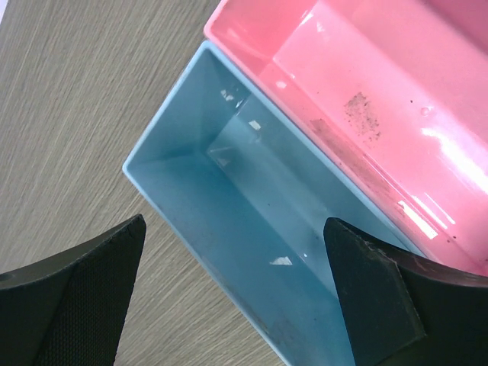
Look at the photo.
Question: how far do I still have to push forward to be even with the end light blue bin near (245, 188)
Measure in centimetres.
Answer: 3.9 centimetres.

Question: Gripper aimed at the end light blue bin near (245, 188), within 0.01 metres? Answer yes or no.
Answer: No.

